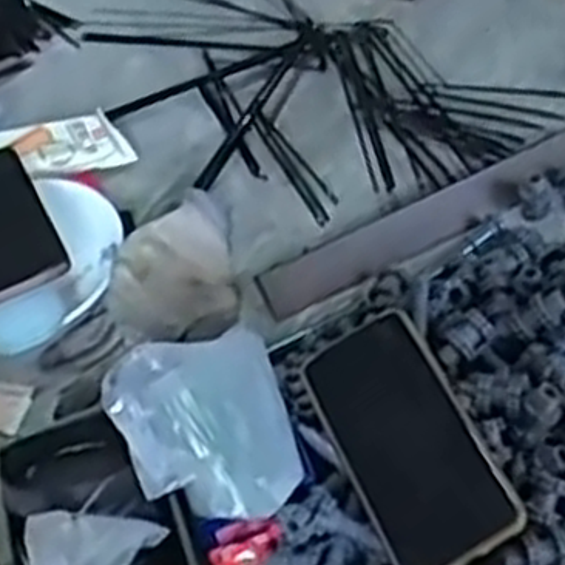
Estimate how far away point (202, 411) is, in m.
0.628
